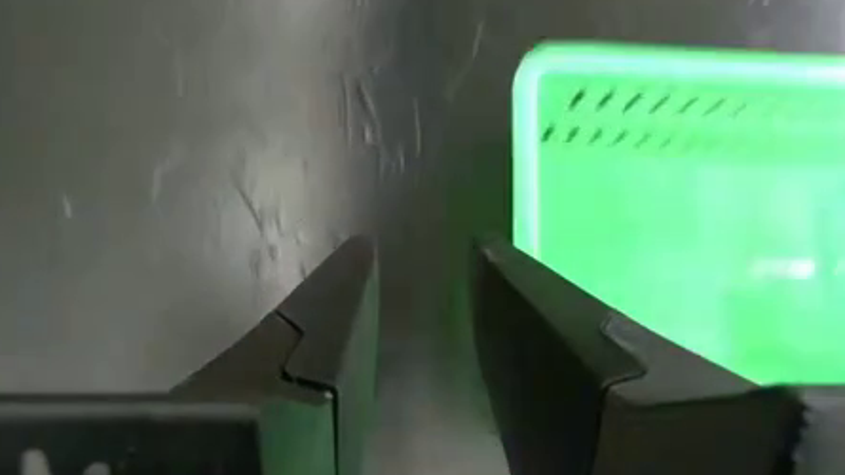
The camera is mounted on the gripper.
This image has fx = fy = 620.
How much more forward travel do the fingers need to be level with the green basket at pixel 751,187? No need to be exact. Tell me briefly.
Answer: The green basket at pixel 751,187: 0.08 m.
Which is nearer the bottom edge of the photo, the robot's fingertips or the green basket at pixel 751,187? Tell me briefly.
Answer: The robot's fingertips are closer to the bottom edge than the green basket at pixel 751,187.
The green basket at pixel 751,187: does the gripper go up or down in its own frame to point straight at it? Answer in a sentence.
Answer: Move down.
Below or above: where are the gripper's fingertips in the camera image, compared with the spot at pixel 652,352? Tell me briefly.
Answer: In the camera image, the gripper's fingertips are above the spot at pixel 652,352.
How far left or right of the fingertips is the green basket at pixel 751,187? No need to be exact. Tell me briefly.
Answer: Looks like 0.11 m to the right.
